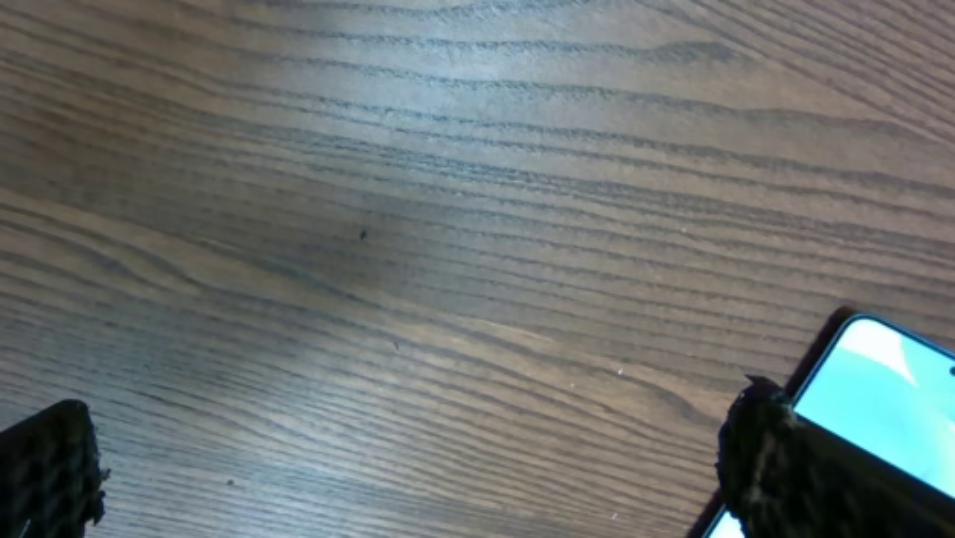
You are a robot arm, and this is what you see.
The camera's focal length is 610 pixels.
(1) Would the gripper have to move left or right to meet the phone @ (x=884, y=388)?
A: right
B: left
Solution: A: right
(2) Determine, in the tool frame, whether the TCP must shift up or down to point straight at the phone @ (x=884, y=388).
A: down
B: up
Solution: A: down
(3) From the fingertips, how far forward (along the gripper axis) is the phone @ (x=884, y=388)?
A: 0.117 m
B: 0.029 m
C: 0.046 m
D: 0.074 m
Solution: A: 0.117 m
